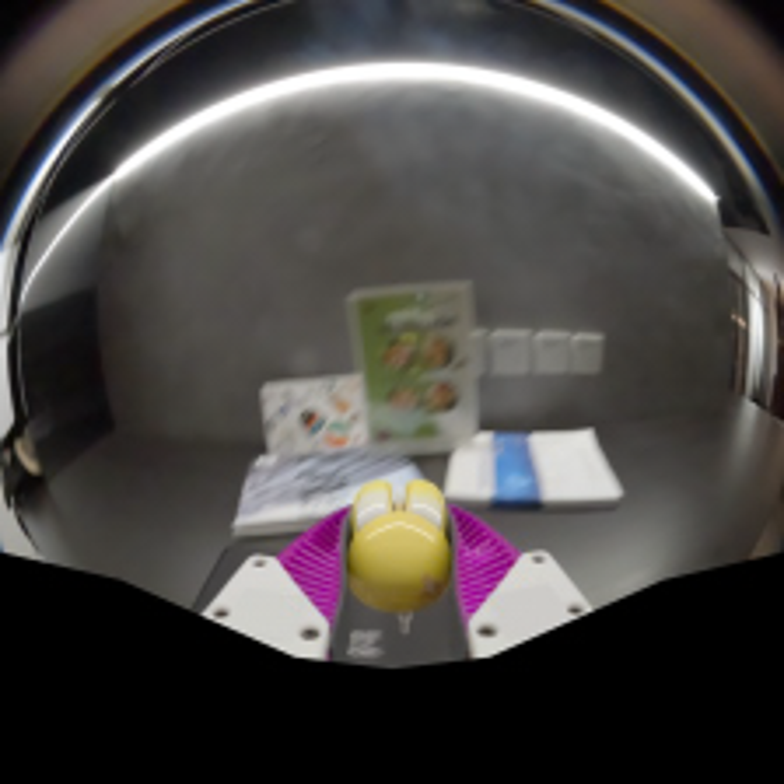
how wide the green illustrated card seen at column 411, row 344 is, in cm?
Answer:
I'd put it at 19.1 centimetres.
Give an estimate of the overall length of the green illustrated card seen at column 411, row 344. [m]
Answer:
Roughly 0.311 metres.
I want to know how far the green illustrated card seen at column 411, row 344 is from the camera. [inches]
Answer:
Maybe 21.2 inches.
